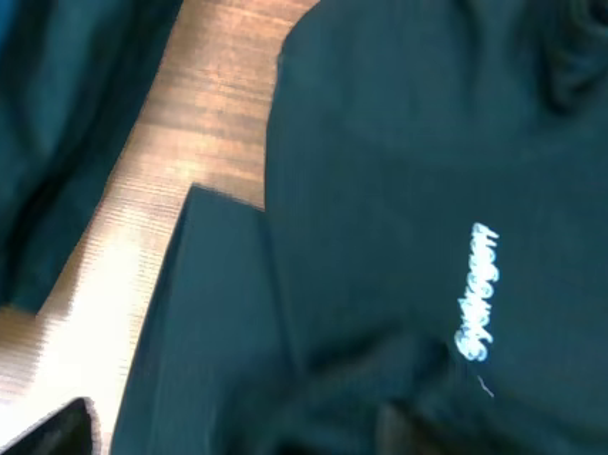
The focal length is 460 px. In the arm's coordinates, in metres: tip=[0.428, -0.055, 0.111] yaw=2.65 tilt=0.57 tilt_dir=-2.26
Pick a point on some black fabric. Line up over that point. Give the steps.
Black fabric: at (17, 77)
Going straight down, the gripper lands at: (206, 357)
Gap right in the image ~ -0.067 m
Gap up in the image ~ 0.098 m
Image right, in the arm's axes = (cos(yaw), sin(yaw)) = (cos(2.65), sin(2.65)) = (-0.882, 0.472)
Image up, in the arm's axes = (-sin(yaw), cos(yaw)) = (-0.472, -0.882)
Move = gap right * image right + gap up * image up = -0.067 * (-0.882, 0.472) + 0.098 * (-0.472, -0.882) = (0.013, -0.118) m
New position = tip + move = (0.428, -0.055) + (0.013, -0.118) = (0.441, -0.173) m
Length of the move = sqrt(0.013**2 + (-0.118)**2) = 0.119 m
Lined up before moving (within 0.02 m)? 0.119 >= 0.02, so no
